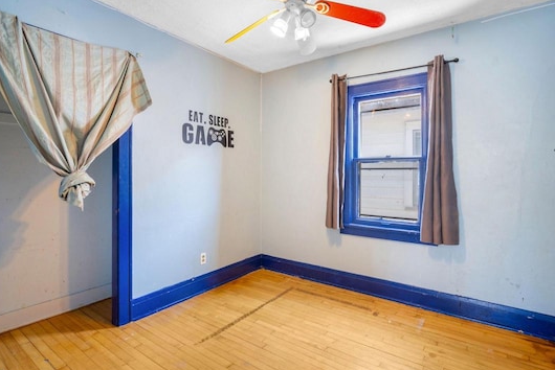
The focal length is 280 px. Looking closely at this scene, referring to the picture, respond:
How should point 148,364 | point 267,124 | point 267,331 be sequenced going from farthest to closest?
point 267,124 → point 267,331 → point 148,364

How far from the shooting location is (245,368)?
1.99 m

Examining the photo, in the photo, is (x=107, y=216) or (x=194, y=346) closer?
(x=194, y=346)

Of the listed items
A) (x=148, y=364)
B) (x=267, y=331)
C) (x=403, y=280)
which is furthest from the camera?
(x=403, y=280)

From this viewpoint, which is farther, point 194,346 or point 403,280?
point 403,280

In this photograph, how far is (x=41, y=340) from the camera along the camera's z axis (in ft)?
7.68

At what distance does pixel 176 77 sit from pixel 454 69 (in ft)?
9.04

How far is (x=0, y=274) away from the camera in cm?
248

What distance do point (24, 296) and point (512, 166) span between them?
4.40m

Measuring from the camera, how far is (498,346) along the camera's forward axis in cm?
217

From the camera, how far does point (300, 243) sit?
3.65 m

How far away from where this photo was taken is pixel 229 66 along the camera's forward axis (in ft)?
11.4

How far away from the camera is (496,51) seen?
235 cm

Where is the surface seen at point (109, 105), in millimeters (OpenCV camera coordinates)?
(-1389, -669, 2332)

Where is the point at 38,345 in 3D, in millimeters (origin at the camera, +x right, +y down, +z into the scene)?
(-1825, 1221, 2269)

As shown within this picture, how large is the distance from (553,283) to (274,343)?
7.52 ft

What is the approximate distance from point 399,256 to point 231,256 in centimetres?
197

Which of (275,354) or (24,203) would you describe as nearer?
(275,354)

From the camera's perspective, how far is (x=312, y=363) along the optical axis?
6.66 ft

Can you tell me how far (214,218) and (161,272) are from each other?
80cm

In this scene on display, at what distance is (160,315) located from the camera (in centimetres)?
273

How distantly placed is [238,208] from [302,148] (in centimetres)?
114

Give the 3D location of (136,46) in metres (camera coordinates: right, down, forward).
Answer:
(-1.30, -1.29, 2.57)
